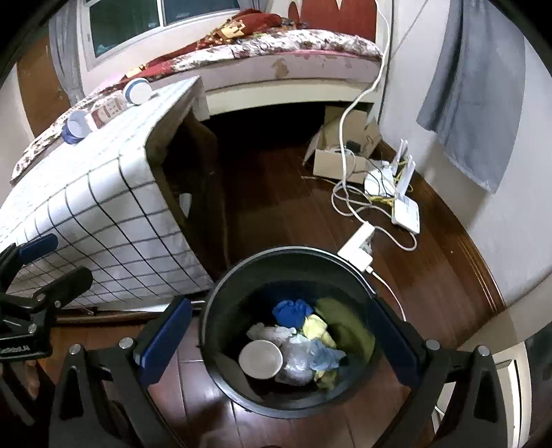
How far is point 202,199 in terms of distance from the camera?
61.9cm

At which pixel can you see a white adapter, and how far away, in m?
[357,245], 0.520 m

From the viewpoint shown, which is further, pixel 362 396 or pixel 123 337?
pixel 123 337

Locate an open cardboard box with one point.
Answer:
[340, 162]

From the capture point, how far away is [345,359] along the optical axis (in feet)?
1.053

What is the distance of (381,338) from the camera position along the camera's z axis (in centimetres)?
8.4

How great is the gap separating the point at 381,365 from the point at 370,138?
2.427 ft

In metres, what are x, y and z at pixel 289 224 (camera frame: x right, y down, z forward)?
(0.036, -0.039, 0.650)

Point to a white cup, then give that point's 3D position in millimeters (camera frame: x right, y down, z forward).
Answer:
(260, 358), at (-27, 192, 296)

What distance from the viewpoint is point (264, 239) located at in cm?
61.8

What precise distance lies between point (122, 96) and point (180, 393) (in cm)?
72.4

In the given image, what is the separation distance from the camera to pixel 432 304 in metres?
0.457

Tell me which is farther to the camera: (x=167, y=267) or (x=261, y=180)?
(x=261, y=180)

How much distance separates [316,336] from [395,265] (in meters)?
0.320

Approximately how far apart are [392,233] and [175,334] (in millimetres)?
665

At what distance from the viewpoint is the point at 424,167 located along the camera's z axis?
0.639 meters

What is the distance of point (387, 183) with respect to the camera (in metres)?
0.696

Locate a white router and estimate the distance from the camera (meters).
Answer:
(405, 207), 0.615 meters

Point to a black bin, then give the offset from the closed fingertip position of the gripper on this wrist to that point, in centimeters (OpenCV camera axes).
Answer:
[286, 250], offset (1.2, -1.8, 18.2)

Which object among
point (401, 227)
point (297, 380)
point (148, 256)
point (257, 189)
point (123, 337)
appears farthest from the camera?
point (257, 189)

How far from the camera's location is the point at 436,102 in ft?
1.113

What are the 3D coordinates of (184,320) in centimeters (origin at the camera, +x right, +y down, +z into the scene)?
(-4.8, 4.3, 9.5)
